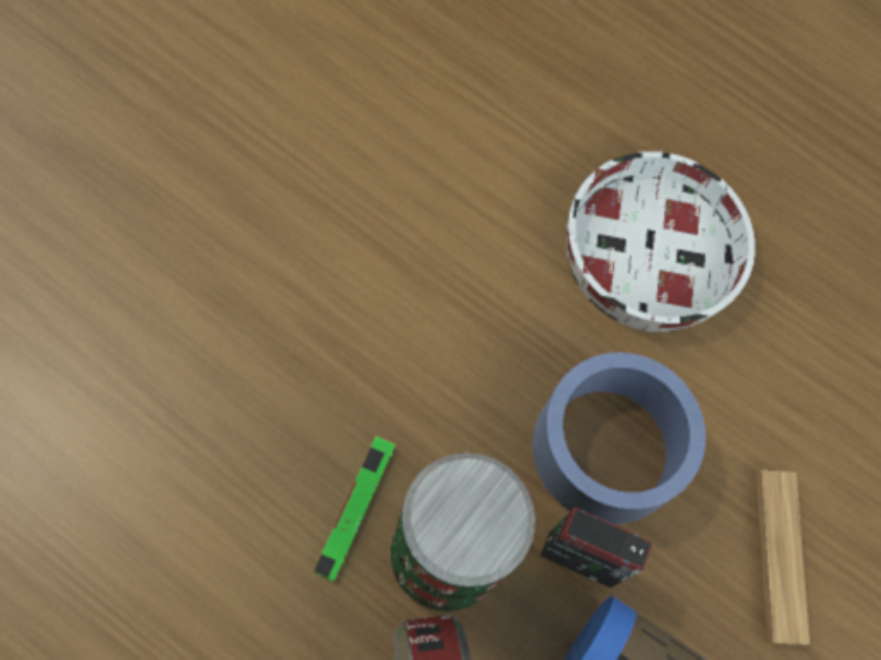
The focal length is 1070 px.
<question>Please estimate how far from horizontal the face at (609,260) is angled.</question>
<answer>roughly 0°</answer>
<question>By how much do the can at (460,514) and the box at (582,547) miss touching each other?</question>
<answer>roughly 2.4 centimeters</answer>
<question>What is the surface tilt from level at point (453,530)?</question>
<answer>roughly 0°</answer>
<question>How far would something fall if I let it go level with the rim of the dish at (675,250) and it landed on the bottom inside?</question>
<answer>roughly 2.2 centimeters</answer>
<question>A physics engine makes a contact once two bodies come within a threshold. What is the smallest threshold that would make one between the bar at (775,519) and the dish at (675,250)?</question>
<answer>roughly 10.1 centimeters</answer>
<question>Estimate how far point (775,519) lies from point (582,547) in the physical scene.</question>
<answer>roughly 14.7 centimeters</answer>
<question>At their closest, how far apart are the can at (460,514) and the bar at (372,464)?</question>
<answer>roughly 2.1 centimeters</answer>
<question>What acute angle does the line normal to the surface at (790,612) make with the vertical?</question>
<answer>roughly 0°</answer>
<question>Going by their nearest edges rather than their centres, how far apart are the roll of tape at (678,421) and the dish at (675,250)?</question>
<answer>roughly 3.4 centimeters</answer>
